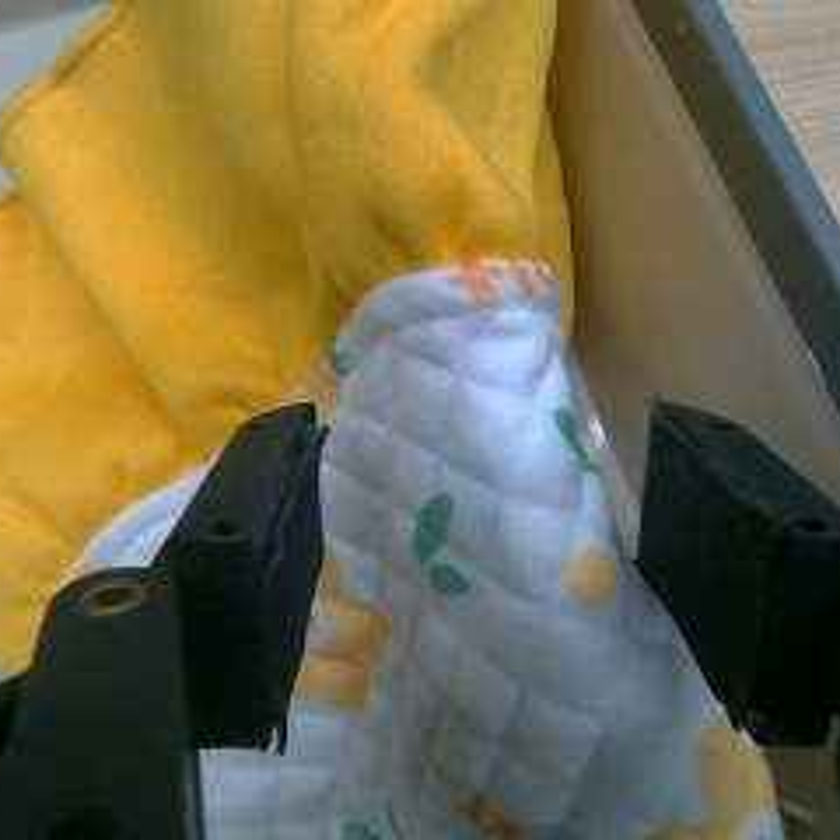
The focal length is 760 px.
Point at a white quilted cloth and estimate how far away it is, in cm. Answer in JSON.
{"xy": [505, 712], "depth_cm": 9.8}
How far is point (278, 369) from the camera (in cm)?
13.2
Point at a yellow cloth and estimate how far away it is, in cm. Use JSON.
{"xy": [267, 152], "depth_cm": 10.8}
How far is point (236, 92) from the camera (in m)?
0.109
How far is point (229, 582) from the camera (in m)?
0.070
